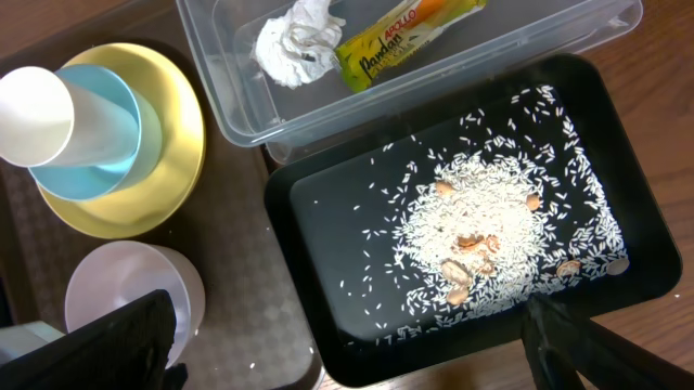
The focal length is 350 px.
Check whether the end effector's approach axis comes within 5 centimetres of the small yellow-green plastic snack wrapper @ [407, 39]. No
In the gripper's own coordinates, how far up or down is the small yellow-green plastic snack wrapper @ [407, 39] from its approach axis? 6.7 centimetres up
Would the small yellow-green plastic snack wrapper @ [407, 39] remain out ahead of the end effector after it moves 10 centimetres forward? Yes
